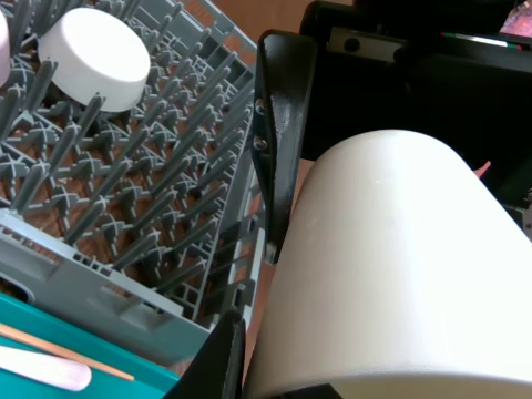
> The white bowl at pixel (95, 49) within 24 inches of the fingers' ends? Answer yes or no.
yes
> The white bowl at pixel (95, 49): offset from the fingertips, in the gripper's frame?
6.5 inches left, 2.0 inches up, 13.1 inches forward
